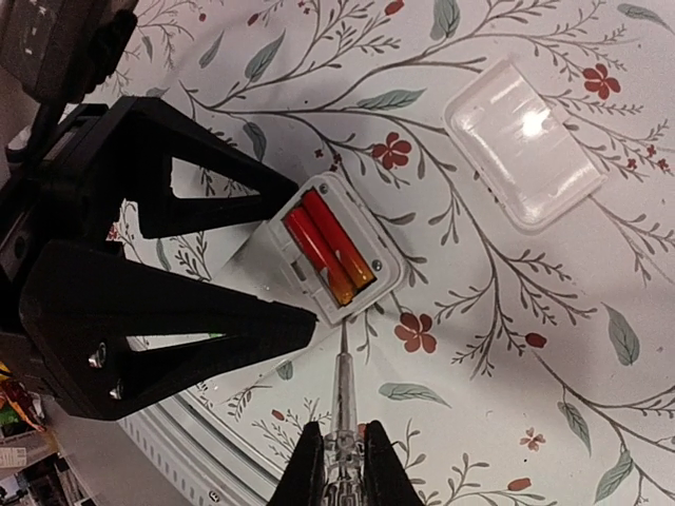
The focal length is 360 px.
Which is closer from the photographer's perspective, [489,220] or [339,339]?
[489,220]

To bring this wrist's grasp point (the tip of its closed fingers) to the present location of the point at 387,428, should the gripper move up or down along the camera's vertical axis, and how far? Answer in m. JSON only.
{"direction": "down", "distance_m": 0.029}

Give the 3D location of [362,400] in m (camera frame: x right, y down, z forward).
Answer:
(0.011, 0.068, 0.156)

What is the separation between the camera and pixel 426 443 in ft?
0.466

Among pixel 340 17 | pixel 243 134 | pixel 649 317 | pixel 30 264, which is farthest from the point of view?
pixel 243 134

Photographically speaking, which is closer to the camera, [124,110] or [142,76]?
[124,110]

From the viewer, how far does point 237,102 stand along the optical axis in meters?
0.175

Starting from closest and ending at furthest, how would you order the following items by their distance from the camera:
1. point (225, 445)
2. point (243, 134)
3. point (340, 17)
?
point (340, 17), point (243, 134), point (225, 445)

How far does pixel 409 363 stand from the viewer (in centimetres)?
14.3

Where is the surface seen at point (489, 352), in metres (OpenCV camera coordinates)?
(0.058, 0.039, 0.127)

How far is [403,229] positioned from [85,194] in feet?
0.372

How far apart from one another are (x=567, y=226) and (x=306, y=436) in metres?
0.109

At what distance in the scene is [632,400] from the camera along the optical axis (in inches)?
3.90

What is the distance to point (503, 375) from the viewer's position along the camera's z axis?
125 millimetres

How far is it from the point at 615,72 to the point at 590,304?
0.283ft

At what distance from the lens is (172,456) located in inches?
9.51

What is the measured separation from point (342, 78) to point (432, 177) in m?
0.060

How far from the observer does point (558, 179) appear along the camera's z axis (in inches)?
4.26

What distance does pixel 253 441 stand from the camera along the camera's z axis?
194 millimetres

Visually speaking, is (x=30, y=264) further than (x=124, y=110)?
No

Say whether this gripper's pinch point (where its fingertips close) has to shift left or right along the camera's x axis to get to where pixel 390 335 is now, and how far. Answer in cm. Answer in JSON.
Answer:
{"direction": "right", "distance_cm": 2.0}

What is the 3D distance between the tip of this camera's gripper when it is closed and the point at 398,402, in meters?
0.061

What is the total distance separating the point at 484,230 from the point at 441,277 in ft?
0.081

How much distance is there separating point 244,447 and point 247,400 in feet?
0.127

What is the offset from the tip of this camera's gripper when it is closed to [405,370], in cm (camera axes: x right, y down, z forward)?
(2.6, -0.2, 5.1)

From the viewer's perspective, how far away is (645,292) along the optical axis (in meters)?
0.096

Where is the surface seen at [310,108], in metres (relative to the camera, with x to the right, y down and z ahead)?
(-0.013, -0.065, 0.154)
